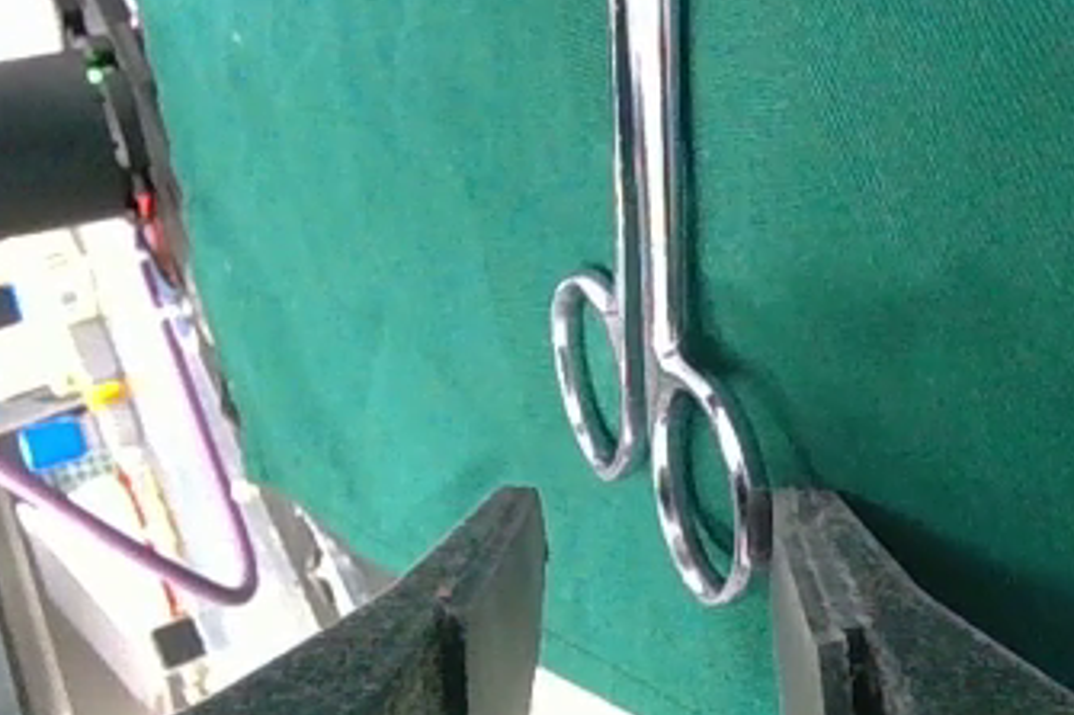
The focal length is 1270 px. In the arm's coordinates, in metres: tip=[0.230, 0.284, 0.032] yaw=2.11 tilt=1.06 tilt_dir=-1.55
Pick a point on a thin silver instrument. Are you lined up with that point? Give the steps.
Thin silver instrument: pixel (639, 299)
Where the gripper would land if lowered vertically: (723, 484)
Gap right in the image ~ -0.020 m
Gap up in the image ~ 0.017 m
Image right, in the arm's axes = (cos(yaw), sin(yaw)) = (cos(2.11), sin(2.11)) = (-0.513, 0.858)
Image up, in the arm's axes = (-sin(yaw), cos(yaw)) = (-0.858, -0.513)
Move = gap right * image right + gap up * image up = -0.020 * (-0.513, 0.858) + 0.017 * (-0.858, -0.513) = (-0.004, -0.026) m
Target = tip + move = (0.230, 0.284) + (-0.004, -0.026) = (0.226, 0.258) m
Length of the move = sqrt((-0.004)**2 + (-0.026)**2) = 0.026 m
Lined up (within 0.02 m)? 0.026 >= 0.02, so no
